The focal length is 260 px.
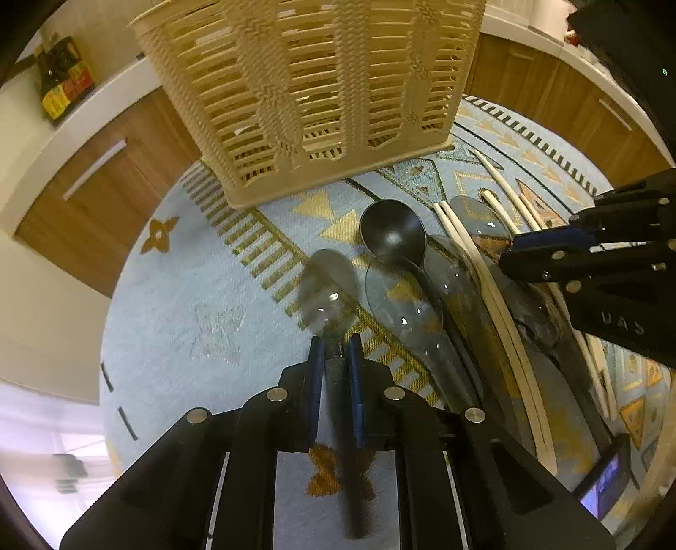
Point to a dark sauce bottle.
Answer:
(64, 81)

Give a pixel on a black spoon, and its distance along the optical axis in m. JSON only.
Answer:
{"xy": [393, 233], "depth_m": 0.135}

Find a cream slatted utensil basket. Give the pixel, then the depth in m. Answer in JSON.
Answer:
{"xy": [313, 85], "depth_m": 0.102}

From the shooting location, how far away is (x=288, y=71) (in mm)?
90

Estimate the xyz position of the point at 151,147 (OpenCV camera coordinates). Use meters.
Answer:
(-0.269, -0.193, 0.268)

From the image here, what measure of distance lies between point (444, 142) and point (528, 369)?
17.6 centimetres

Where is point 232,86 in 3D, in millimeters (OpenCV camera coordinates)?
(-49, -90, 88)

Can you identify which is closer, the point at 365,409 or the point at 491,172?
the point at 365,409

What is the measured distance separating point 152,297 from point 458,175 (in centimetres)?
23.8

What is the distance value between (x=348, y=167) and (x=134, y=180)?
35.2 cm

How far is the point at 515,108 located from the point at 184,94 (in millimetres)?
931

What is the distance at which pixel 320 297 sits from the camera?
0.141 m

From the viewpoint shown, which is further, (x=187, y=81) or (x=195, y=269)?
(x=195, y=269)

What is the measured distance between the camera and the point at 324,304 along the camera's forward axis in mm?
139

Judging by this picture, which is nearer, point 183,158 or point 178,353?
point 178,353

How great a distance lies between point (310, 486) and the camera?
0.103 metres

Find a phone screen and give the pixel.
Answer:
(604,482)

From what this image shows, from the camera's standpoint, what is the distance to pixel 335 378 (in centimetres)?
12.4

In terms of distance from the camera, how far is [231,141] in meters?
0.118

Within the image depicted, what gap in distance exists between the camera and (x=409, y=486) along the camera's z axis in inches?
1.76

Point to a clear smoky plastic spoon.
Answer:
[325,292]

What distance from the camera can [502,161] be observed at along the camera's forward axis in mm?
175
